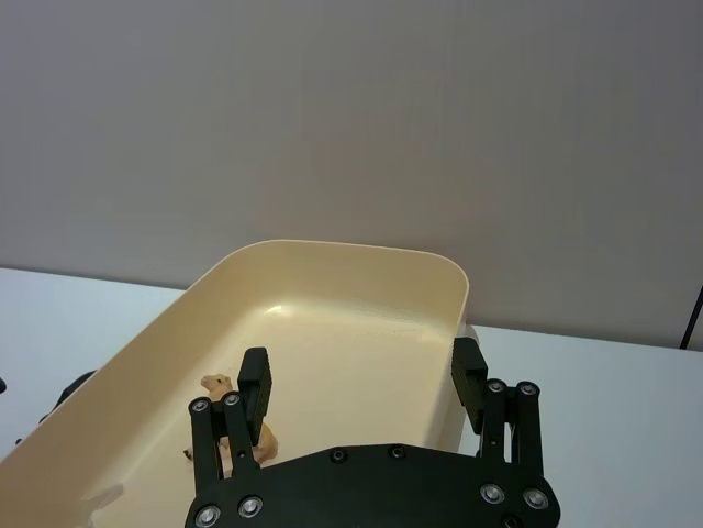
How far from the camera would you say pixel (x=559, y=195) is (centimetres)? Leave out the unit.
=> 31.8
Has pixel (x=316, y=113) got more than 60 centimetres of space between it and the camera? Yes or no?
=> No.
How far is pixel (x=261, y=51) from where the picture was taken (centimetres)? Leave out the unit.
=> 32.6
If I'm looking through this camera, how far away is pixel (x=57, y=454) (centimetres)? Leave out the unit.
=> 29.9
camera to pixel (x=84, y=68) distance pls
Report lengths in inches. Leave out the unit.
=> 15.4
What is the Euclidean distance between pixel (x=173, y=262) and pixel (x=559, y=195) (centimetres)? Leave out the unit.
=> 43.3
